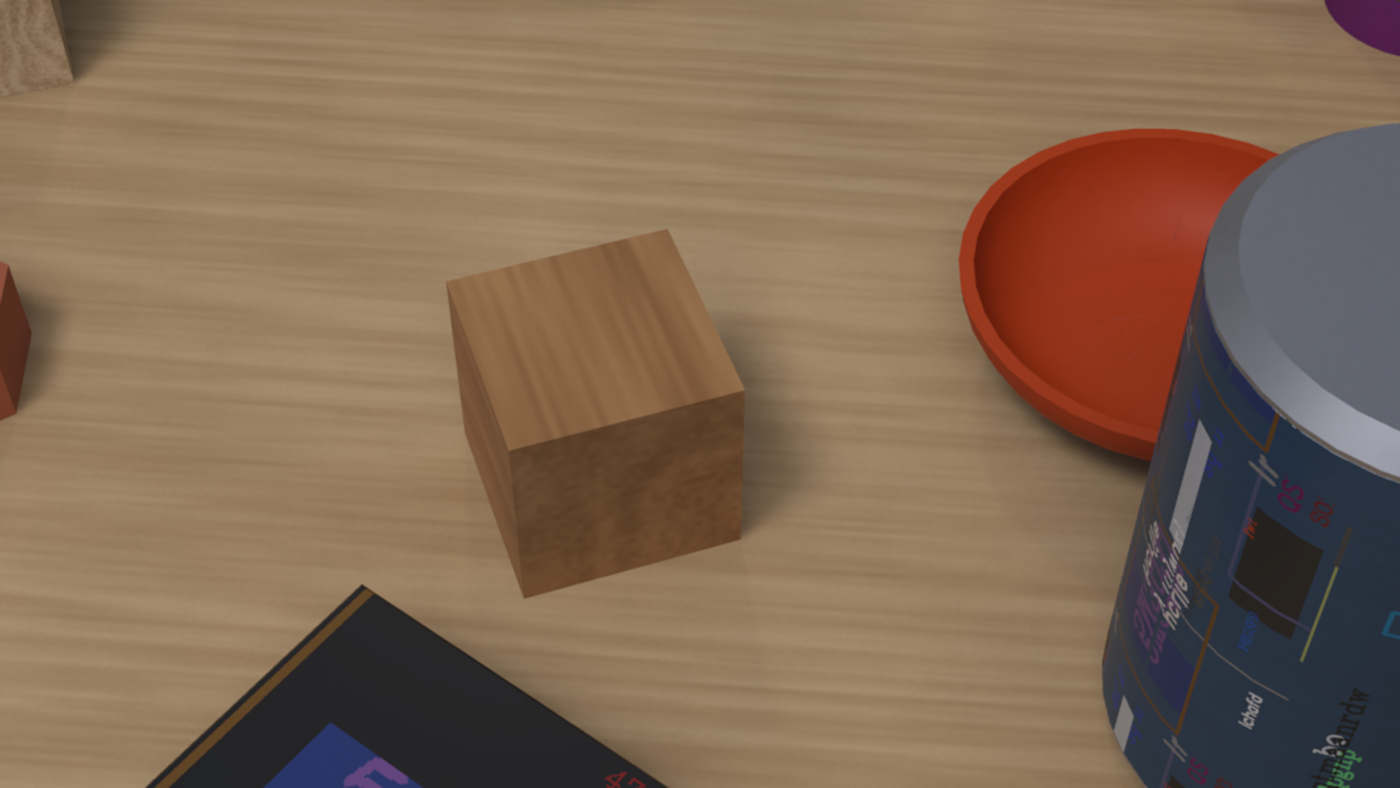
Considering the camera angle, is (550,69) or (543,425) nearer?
(543,425)

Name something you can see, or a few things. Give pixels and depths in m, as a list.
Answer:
- block [599,410]: 0.368 m

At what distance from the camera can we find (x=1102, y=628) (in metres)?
0.390

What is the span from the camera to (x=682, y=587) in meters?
0.396

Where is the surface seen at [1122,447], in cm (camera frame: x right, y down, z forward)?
(7.9, 1.0, 39.6)

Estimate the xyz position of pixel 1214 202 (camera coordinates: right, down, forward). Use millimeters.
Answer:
(109, -41, 449)

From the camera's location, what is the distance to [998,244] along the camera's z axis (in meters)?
0.436

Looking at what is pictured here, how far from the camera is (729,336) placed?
0.439m

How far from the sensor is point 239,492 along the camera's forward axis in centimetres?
41.1

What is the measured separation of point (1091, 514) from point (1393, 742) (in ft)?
0.324

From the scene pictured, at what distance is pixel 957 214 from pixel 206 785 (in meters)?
0.212

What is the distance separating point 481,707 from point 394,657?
0.059 ft

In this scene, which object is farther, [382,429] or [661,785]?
[382,429]

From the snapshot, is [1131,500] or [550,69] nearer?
[1131,500]

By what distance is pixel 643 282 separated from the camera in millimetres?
389

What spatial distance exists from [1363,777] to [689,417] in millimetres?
126

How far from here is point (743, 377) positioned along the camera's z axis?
43.1 cm

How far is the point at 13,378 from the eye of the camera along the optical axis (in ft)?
1.388
